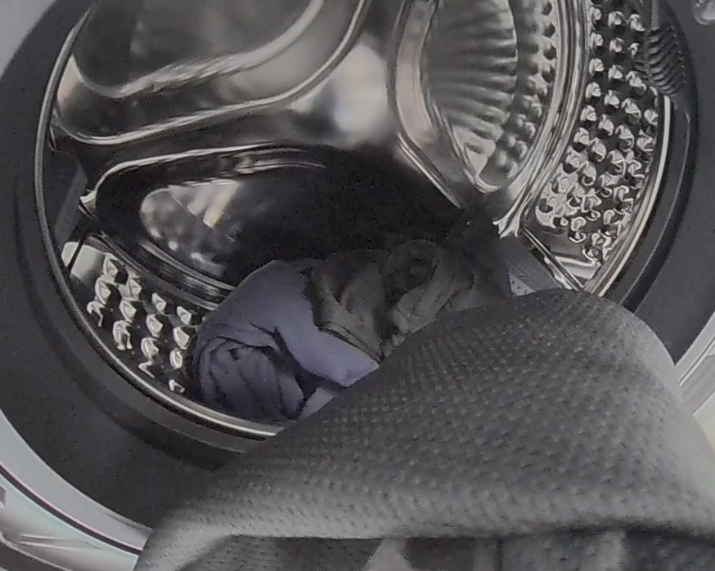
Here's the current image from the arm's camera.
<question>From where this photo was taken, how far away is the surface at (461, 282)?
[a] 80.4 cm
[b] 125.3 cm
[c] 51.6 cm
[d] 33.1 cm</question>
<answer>d</answer>
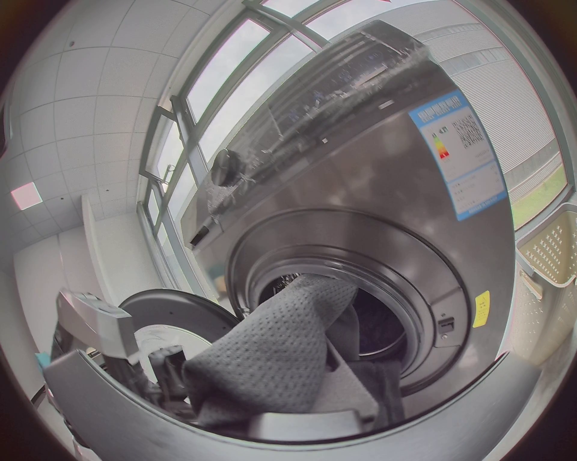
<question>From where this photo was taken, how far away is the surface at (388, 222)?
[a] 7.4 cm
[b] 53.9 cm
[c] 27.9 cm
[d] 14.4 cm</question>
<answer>d</answer>
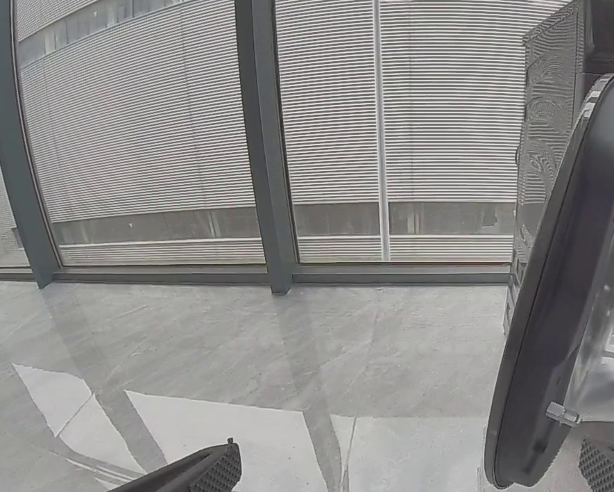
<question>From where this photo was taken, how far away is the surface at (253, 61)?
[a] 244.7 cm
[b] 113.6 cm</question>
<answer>b</answer>
